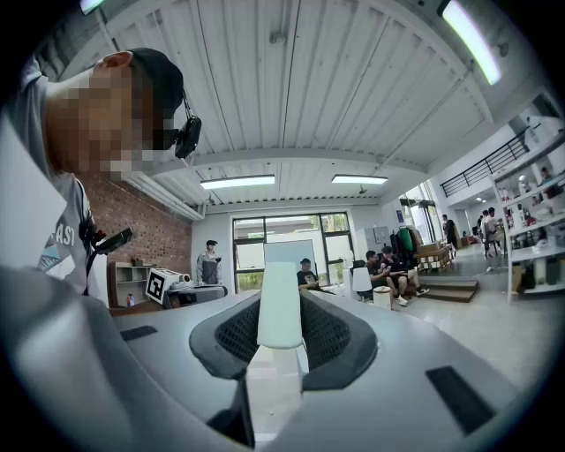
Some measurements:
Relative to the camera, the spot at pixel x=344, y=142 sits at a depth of 1766 millimeters.
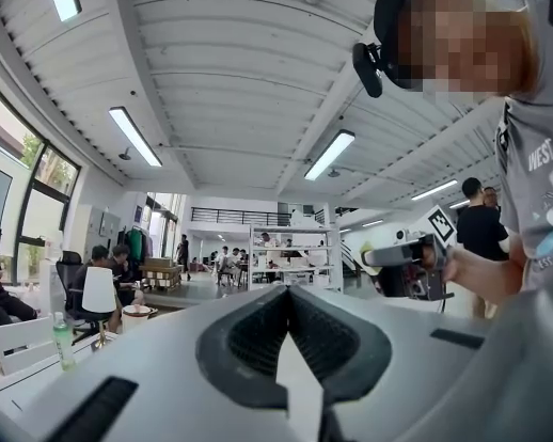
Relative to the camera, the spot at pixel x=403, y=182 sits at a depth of 3157 millimeters.
